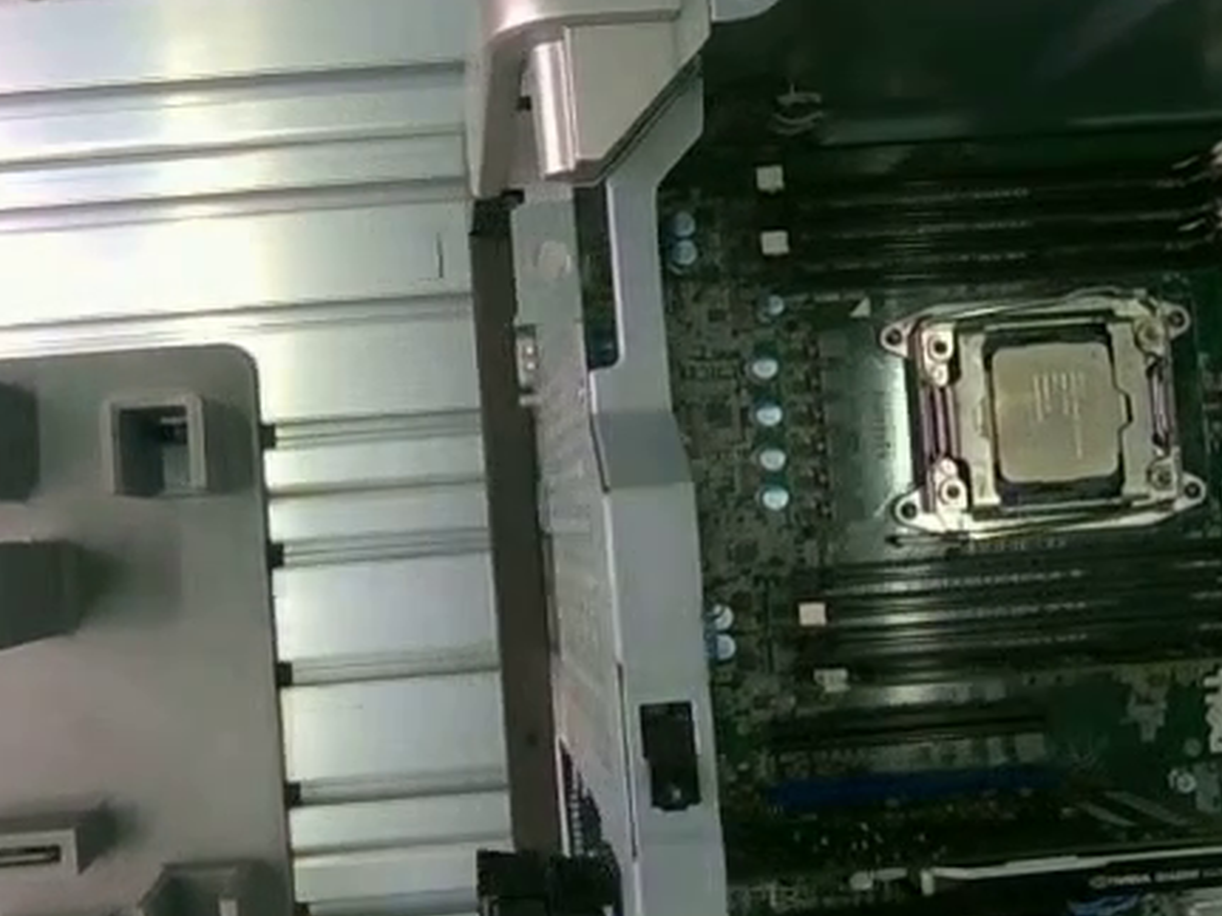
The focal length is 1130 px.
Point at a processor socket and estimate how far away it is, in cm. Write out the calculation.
Location: (1047, 395)
Endpoints: (915, 426), (1175, 404)
Apparent size = sqrt((1175 - 915)^2 + (426 - 404)^2) = 261 px
Physical size: about 8.6 cm
Depth = focal length * physical size / apparent size = 1130 * 8.6 / 261 = 37.2 cm
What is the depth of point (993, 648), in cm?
35.7
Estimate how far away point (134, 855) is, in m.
0.363
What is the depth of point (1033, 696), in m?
0.357
